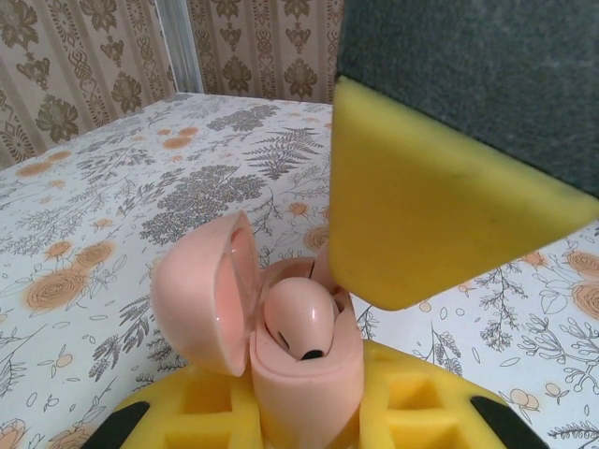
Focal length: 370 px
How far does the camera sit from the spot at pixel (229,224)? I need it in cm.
The camera is 7.7cm from the spot at pixel (229,224).

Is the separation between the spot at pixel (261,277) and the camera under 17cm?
yep

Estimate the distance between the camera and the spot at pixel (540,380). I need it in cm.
Looks like 20.3cm.

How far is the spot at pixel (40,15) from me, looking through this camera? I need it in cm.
The camera is 51.1cm from the spot at pixel (40,15).

